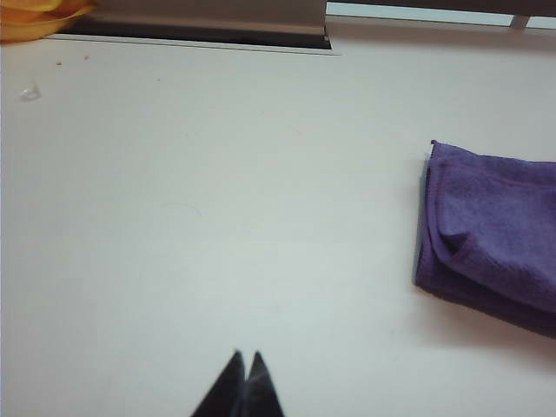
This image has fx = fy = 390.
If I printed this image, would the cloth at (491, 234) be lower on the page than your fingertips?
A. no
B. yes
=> A. no
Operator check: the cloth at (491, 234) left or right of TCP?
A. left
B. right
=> B. right
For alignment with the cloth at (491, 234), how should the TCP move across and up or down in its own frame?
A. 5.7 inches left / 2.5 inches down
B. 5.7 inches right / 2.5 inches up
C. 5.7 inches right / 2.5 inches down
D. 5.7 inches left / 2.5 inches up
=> C. 5.7 inches right / 2.5 inches down
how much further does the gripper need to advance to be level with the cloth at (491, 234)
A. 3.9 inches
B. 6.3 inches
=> B. 6.3 inches
